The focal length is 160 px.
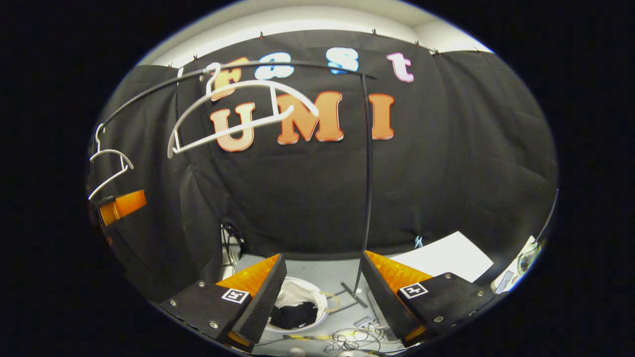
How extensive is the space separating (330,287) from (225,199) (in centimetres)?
121.6

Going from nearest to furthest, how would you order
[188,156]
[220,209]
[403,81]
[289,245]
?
[403,81] < [188,156] < [220,209] < [289,245]

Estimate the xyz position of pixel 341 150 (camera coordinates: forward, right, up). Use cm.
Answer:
(87.0, 13.3, 18.0)

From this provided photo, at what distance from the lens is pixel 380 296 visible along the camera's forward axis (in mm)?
77

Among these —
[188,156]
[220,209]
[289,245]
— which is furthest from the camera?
[289,245]

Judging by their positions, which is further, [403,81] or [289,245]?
[289,245]

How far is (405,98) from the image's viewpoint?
74.7 centimetres

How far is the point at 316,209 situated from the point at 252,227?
0.552 m

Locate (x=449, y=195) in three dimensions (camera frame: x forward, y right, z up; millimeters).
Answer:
(979, 1111, -156)

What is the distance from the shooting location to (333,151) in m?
0.873

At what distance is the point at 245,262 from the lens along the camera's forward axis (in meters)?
1.224

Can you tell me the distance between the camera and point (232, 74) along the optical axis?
68.1 cm

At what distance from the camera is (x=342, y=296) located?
97.7 cm

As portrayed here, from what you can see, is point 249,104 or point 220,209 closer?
point 249,104

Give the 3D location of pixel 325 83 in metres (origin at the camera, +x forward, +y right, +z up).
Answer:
(0.722, 0.040, 0.595)

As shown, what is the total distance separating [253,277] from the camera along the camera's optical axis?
0.098 meters

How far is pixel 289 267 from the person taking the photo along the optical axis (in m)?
1.287

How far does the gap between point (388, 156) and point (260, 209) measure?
3.081ft

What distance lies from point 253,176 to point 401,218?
1.127 meters

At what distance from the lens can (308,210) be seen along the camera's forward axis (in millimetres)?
1043

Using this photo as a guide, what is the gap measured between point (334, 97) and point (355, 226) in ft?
3.253

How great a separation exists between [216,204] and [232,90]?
93.3 centimetres

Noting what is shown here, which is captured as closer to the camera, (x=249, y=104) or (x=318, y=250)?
(x=249, y=104)
